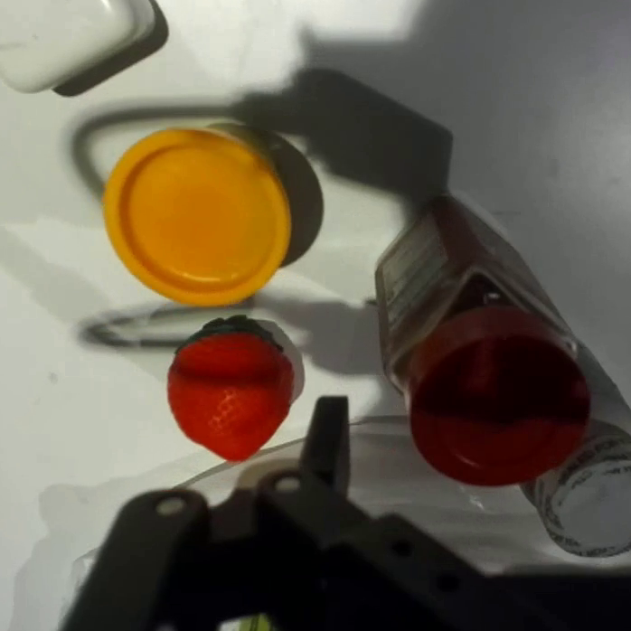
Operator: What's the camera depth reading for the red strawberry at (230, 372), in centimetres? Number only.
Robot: 23
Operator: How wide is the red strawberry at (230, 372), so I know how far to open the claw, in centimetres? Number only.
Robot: 4
